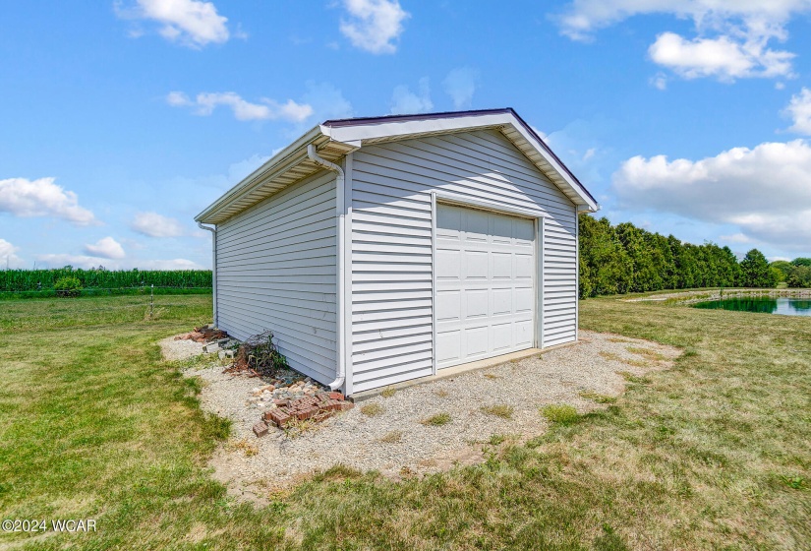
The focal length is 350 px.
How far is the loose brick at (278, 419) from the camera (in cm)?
376.2
